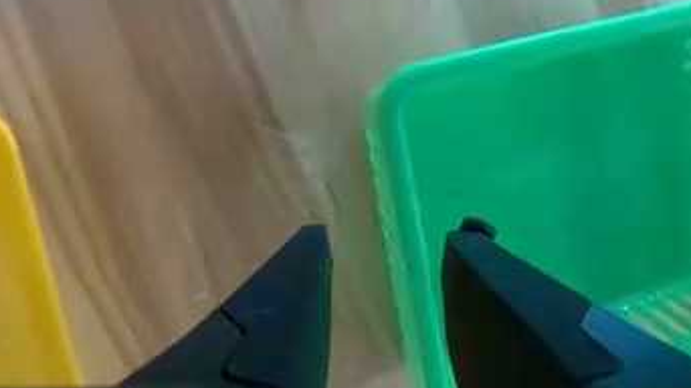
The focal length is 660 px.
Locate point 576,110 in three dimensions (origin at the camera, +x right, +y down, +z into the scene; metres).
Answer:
(0.071, -0.026, 0.203)

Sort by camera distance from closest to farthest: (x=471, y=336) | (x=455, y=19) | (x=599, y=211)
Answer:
1. (x=471, y=336)
2. (x=455, y=19)
3. (x=599, y=211)

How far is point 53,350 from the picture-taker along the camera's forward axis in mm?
166

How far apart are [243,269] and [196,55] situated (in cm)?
6.0

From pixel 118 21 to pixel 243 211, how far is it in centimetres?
5.9

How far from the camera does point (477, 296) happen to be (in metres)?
0.089

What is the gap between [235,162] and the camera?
0.175 metres

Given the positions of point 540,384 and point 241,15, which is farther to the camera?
point 241,15

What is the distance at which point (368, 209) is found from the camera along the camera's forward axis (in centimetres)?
19.0

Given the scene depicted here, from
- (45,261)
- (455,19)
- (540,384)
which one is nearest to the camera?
(540,384)

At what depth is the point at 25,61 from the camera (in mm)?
153

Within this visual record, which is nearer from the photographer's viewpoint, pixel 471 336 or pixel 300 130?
pixel 471 336

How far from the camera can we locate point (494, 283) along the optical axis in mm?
84

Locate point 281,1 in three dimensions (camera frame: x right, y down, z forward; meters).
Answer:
(-0.017, -0.051, 0.169)

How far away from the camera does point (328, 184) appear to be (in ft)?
0.607

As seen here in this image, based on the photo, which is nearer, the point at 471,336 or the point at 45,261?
the point at 471,336

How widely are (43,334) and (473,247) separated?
4.68 inches

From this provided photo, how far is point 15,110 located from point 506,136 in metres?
0.135

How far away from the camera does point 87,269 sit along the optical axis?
0.554 feet

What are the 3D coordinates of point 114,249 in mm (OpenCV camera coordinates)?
(-60, 14, 170)

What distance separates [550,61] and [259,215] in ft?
0.319

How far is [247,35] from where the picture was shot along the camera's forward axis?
0.552 feet
